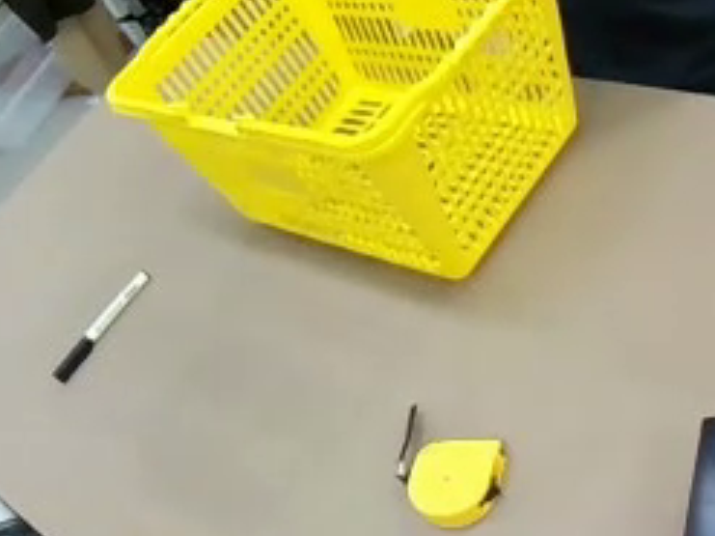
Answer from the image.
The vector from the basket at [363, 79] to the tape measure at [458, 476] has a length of 49.2 centimeters.
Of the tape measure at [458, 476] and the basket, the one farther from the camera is the basket.
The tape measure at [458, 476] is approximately 6.5 centimeters in width.
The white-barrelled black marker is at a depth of 99.7 centimeters.
